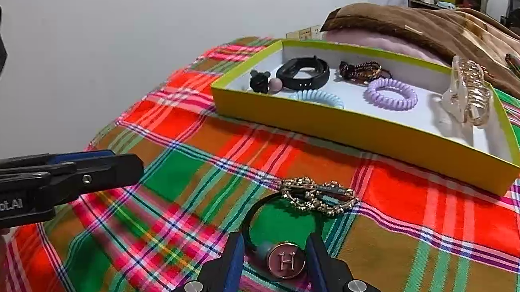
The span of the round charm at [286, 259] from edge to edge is 2.0 cm.
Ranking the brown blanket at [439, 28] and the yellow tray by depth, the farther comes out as the brown blanket.
